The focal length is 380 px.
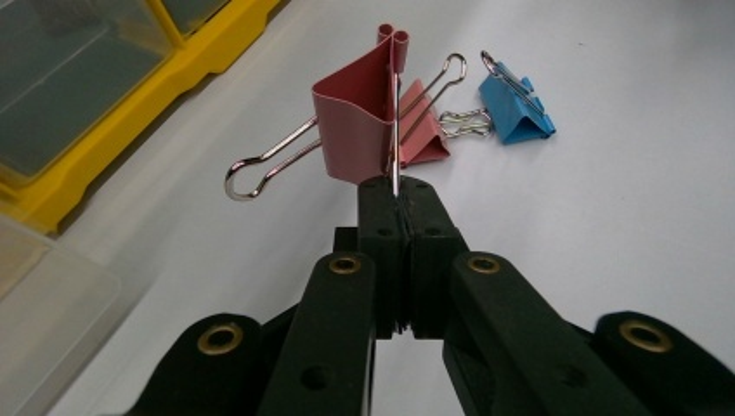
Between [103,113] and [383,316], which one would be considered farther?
[103,113]

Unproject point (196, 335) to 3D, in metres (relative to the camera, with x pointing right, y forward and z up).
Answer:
(-0.028, 0.061, -0.021)

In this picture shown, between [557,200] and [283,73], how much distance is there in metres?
0.184

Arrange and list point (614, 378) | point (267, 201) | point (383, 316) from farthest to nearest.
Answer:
point (267, 201)
point (383, 316)
point (614, 378)

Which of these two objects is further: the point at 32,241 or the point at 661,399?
the point at 32,241

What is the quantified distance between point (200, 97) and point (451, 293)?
23.0cm

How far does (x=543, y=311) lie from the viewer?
61 millimetres

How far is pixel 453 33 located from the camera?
0.828ft

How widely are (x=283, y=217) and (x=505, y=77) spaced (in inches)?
5.29

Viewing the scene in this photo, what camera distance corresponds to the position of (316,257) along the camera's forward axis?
0.179m

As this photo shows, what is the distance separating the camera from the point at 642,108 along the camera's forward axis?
20.5 centimetres

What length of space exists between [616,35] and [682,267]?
157mm

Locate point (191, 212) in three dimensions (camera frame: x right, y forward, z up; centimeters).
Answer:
(-9.3, 19.9, -0.2)

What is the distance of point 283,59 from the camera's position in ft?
0.840

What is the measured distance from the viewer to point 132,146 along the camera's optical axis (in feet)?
0.749

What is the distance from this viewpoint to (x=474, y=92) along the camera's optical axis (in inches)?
8.79

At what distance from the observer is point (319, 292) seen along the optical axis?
0.067m

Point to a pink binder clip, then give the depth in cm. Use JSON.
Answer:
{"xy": [357, 125], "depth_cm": 10.1}
